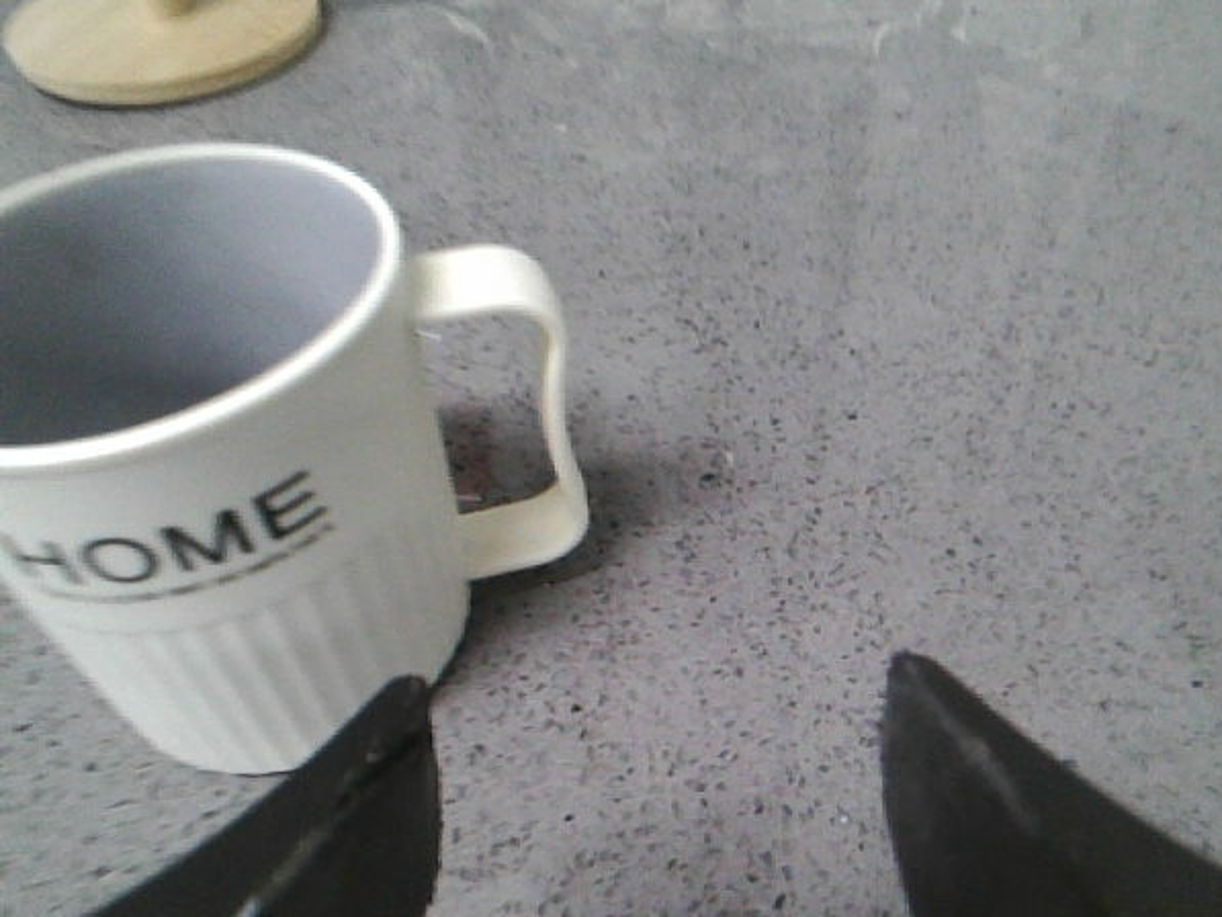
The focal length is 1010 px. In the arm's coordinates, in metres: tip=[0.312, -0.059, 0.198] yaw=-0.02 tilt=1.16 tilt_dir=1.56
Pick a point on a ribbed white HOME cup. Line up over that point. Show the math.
Ribbed white HOME cup: pixel (234, 537)
Spot straight below the gripper: below the picture
Offset right in the picture ≈ -0.065 m
Offset up in the picture ≈ 0.040 m
Picture right, in the arm's axes = (cos(yaw), sin(yaw)) = (cos(-0.02), sin(-0.02)) = (1.000, -0.020)
Picture up, in the arm's axes = (-sin(yaw), cos(yaw)) = (0.020, 1.000)
Move = offset right × picture right + offset up × picture up = -0.065 × (1.000, -0.020) + 0.040 × (0.020, 1.000) = (-0.064, 0.041) m
Target = tip + move = (0.312, -0.059) + (-0.064, 0.041) = (0.248, -0.018) m
Distance to move = √((-0.064)² + 0.041²) = 0.076 m
Lined up to begin with (within 0.02 m)? 0.076 ≥ 0.02, so no
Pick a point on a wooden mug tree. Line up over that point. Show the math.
Wooden mug tree: pixel (107, 52)
Spot straight below the gripper: below the picture
Offset right in the picture ≈ -0.223 m
Offset up in the picture ≈ 0.348 m
Picture right, in the arm's axes = (cos(yaw), sin(yaw)) = (cos(-0.02), sin(-0.02)) = (1.000, -0.020)
Picture up, in the arm's axes = (-sin(yaw), cos(yaw)) = (0.020, 1.000)
Move = offset right × picture right + offset up × picture up = -0.223 × (1.000, -0.020) + 0.348 × (0.020, 1.000) = (-0.216, 0.352) m
Target = tip + move = (0.312, -0.059) + (-0.216, 0.352) = (0.096, 0.293) m
Distance to move = √((-0.216)² + 0.352²) = 0.413 m
Lined up to begin with (within 0.02 m)? 0.413 ≥ 0.02, so no
